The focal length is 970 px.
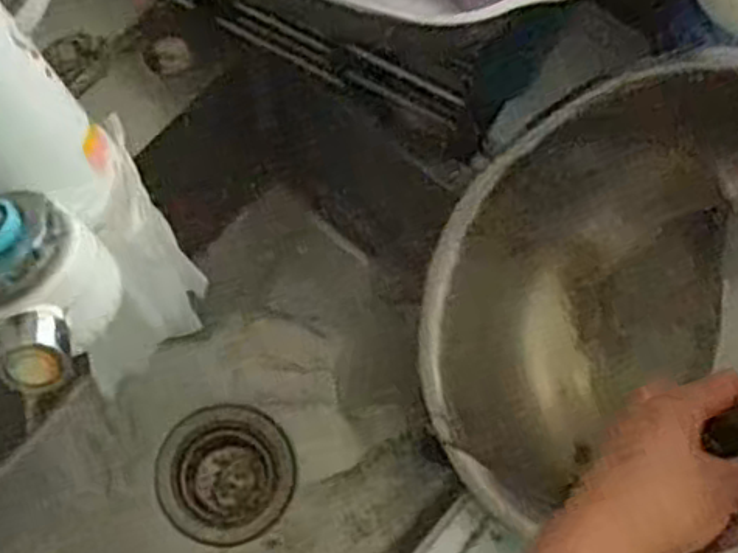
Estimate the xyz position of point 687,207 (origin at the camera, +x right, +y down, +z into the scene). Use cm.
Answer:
(18.6, -3.9, 57.9)

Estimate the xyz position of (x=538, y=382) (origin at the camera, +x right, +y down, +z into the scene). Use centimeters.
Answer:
(9.9, 6.3, 57.4)

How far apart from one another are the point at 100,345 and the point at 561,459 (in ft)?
0.883

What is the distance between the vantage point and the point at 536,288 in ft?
1.947

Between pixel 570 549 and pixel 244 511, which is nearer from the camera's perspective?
pixel 570 549

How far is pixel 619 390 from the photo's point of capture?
0.569 metres

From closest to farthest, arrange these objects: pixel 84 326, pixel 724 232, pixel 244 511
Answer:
1. pixel 84 326
2. pixel 724 232
3. pixel 244 511

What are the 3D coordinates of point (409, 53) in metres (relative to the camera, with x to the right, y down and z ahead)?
(0.024, -0.137, 0.608)

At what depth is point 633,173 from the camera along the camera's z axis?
605 mm

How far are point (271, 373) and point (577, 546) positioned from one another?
0.456 m

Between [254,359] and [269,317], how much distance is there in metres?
0.039

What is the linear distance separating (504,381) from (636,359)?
3.03 inches

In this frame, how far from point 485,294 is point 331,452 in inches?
10.59

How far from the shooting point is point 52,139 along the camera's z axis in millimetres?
390

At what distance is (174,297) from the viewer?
0.500m

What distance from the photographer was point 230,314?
817 mm

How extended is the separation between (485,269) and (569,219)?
2.63 inches

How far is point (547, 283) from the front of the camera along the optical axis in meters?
0.594

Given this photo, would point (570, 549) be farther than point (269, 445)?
No

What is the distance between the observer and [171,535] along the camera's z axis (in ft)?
2.518

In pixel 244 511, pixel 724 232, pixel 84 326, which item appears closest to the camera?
pixel 84 326

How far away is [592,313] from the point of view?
0.587 m
